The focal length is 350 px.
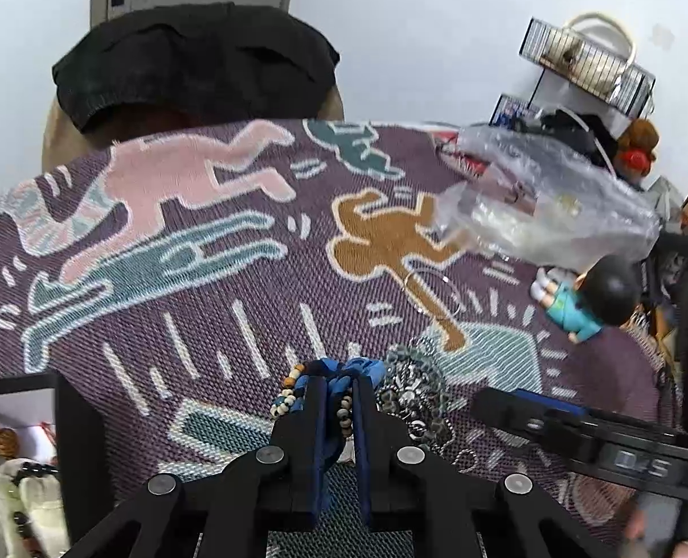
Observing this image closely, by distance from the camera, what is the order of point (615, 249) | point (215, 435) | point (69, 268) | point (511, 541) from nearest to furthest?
point (511, 541) → point (215, 435) → point (69, 268) → point (615, 249)

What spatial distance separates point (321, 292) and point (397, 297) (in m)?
0.060

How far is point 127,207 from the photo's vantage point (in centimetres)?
27.7

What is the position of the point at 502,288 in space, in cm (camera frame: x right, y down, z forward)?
(14.8, 0.8, 30.5)

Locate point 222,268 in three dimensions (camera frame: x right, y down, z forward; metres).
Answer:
(-0.091, -0.009, 0.252)

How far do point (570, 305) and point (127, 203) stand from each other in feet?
1.390

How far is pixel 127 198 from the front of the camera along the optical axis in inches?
11.12

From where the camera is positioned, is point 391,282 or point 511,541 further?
point 391,282

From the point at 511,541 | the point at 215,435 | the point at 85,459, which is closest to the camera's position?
the point at 511,541

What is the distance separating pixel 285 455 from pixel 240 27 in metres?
0.609

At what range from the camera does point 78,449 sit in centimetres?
11.0

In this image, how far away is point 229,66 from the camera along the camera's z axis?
1.477ft

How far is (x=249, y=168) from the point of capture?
13.64 inches

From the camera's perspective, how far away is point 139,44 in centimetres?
36.4

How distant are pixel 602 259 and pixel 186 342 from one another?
33.7cm

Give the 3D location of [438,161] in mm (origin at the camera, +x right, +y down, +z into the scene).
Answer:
(131, -163, 455)

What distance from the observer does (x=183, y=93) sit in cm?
44.1

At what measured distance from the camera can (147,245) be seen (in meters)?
0.253

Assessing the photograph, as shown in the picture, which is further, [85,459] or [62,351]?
[62,351]

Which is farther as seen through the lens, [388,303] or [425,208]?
[425,208]

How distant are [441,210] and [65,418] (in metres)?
0.315

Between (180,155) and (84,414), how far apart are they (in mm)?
267

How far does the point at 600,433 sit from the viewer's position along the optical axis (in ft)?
0.304
